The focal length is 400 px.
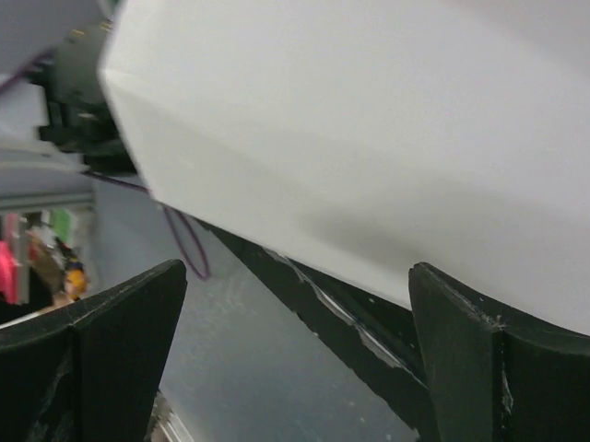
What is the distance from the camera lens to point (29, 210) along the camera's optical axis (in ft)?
2.51

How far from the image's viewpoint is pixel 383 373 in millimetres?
407

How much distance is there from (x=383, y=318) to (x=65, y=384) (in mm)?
357

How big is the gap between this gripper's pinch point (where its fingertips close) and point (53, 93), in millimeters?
281

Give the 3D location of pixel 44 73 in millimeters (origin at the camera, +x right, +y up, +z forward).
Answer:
(-191, 113, 311)

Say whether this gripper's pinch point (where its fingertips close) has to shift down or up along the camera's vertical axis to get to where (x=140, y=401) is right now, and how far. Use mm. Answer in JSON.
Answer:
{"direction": "down", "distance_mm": 32}

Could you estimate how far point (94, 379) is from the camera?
89 millimetres

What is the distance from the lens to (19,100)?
336mm

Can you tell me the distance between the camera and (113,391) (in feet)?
0.32

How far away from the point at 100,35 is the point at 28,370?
0.899 feet

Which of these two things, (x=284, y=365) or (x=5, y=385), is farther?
(x=284, y=365)

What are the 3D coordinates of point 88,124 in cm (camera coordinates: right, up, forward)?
(-16.8, 7.8, 33.0)

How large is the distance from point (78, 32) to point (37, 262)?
116.4cm

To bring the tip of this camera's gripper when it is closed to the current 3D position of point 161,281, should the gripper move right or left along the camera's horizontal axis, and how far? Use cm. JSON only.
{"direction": "left", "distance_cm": 4.3}

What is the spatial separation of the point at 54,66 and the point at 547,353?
13.63 inches

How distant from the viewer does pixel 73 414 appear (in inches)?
3.22

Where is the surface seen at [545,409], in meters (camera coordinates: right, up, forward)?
(0.040, -0.030, 0.061)

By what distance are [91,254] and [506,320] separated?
967mm

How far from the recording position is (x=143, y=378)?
0.12 m

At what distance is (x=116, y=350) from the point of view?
99 millimetres

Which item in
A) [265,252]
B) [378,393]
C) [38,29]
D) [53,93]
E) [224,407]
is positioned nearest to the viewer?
[53,93]

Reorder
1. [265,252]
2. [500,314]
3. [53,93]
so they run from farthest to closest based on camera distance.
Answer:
[265,252] → [53,93] → [500,314]

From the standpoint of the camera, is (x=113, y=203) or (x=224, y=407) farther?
(x=113, y=203)

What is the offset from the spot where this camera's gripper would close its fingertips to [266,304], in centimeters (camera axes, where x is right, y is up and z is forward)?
(-3.7, -9.0, 37.1)

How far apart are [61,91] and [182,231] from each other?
350mm

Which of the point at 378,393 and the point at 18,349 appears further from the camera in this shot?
the point at 378,393

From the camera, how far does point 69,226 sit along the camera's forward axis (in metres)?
0.87
